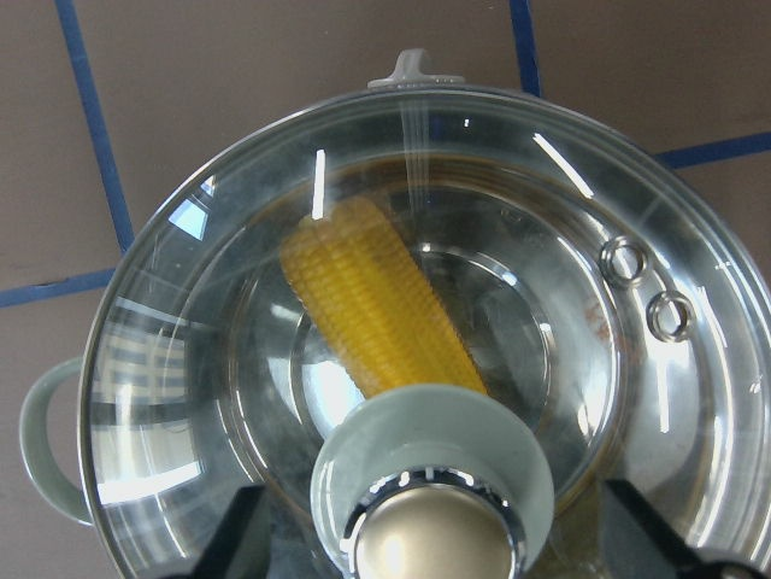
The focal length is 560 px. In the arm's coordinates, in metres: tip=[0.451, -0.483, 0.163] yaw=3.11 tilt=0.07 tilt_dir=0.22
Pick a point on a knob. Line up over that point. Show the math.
Knob: at (433, 544)
Spot straight below the gripper: (430, 495)
Gap right in the image: about 0.001 m
Gap up in the image: about 0.000 m
Image right, in the arm's axes = (cos(yaw), sin(yaw)) = (cos(3.11), sin(3.11)) = (-1.000, 0.032)
Image up, in the arm's axes = (-sin(yaw), cos(yaw)) = (-0.032, -1.000)
Move = gap right * image right + gap up * image up = 0.001 * (-1.000, 0.032) + 0.000 * (-0.032, -1.000) = (-0.001, 0.000) m
Goal = tip + move = (0.451, -0.483) + (-0.001, 0.000) = (0.450, -0.483) m
Distance to move = sqrt((-0.001)^2 + 0.000^2) = 0.001 m
Lined up before the move (within 0.02 m)? 0.001 < 0.02, so yes
